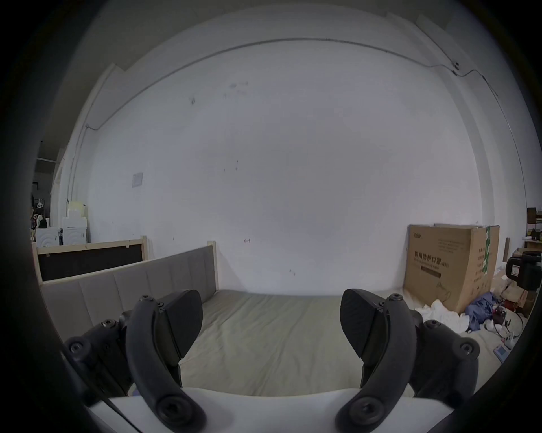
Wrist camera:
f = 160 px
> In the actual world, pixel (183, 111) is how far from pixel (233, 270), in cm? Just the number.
166.9
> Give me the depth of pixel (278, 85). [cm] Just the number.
112.1
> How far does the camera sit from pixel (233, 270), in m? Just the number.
1.164
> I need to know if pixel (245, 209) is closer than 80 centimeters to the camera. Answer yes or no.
No
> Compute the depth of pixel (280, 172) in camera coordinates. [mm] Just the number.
1113
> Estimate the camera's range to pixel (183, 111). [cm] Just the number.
129.3
